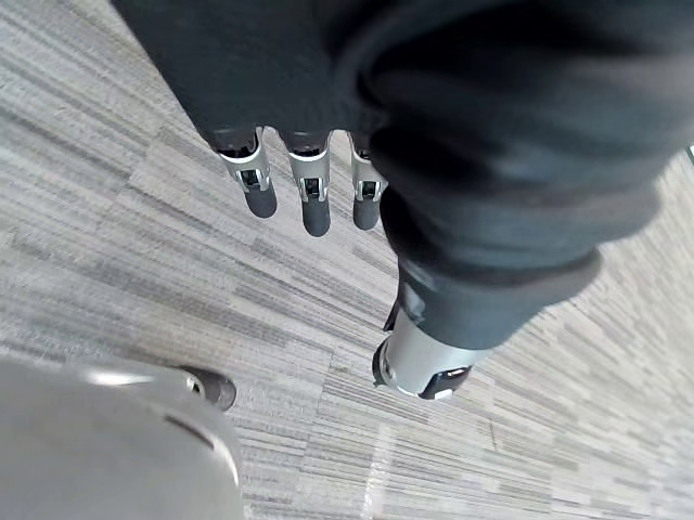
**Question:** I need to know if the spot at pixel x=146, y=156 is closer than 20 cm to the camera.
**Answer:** no

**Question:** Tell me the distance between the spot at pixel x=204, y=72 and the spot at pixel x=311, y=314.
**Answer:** 57 cm

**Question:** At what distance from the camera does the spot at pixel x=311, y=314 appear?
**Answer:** 62 cm

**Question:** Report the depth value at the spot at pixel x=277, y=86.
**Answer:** 7 cm

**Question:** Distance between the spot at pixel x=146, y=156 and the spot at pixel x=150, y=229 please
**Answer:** 11 cm

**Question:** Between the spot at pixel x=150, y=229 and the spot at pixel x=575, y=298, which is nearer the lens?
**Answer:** the spot at pixel x=150, y=229

